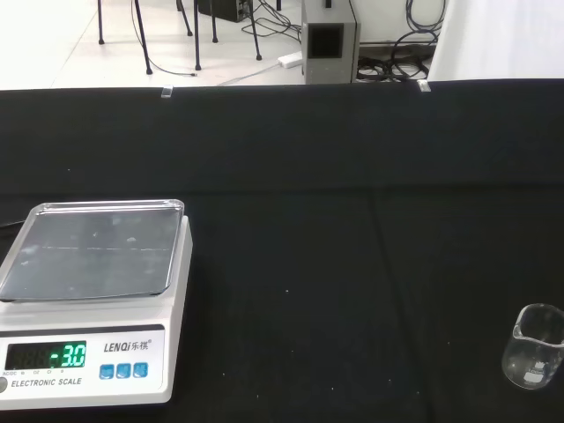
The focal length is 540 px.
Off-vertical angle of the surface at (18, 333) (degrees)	63 deg
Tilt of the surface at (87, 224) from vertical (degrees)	90 deg
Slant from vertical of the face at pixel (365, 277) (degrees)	90 deg
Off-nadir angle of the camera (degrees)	50 deg
